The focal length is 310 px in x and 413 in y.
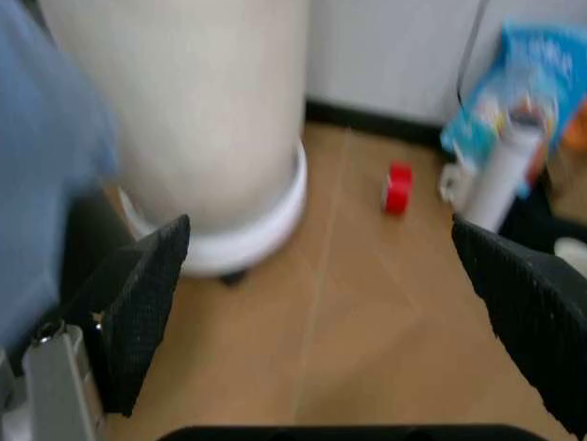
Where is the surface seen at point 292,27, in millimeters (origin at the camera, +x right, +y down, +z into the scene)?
(-3, -207, 441)

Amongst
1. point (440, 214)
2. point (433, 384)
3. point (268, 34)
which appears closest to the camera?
point (268, 34)

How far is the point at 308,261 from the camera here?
702 mm

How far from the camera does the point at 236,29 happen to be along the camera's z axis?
39.7 cm

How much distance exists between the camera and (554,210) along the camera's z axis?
2.061ft

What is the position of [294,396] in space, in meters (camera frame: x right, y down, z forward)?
(0.001, 0.230, 0.536)

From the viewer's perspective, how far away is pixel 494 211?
0.668 metres

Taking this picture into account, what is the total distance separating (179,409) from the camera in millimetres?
519

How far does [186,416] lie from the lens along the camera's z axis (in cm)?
51.2

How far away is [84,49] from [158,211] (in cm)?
22.4

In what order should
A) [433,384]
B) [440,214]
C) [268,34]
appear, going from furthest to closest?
[440,214]
[433,384]
[268,34]

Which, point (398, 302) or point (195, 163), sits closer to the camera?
point (195, 163)

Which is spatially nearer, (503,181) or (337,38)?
(503,181)

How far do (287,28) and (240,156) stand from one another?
0.161 metres

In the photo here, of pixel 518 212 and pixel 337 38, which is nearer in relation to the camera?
pixel 518 212

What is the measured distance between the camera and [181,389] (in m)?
0.536

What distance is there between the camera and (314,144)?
96.0cm

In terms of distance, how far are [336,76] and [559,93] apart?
52.0 cm

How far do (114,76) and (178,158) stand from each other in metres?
0.121

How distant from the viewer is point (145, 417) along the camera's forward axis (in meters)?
0.508

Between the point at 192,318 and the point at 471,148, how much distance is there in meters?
0.694

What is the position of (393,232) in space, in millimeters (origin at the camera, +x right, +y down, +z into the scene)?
(241, 22, 756)

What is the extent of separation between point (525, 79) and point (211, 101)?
697 mm
